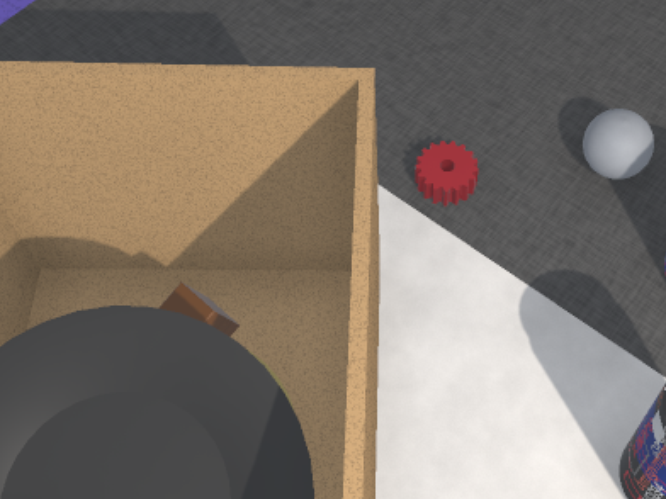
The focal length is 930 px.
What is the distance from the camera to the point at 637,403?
0.647 meters

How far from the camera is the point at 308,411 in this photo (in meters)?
0.658

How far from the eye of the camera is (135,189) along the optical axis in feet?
2.080

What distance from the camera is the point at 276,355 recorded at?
0.682 metres

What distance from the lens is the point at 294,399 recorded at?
0.663m

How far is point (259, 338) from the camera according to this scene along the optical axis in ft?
2.262

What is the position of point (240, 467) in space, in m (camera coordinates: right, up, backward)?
(-0.047, -0.113, -0.495)

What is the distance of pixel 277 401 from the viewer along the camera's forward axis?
0.493 metres

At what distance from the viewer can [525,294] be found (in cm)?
69.8

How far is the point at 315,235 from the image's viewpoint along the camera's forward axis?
673 mm
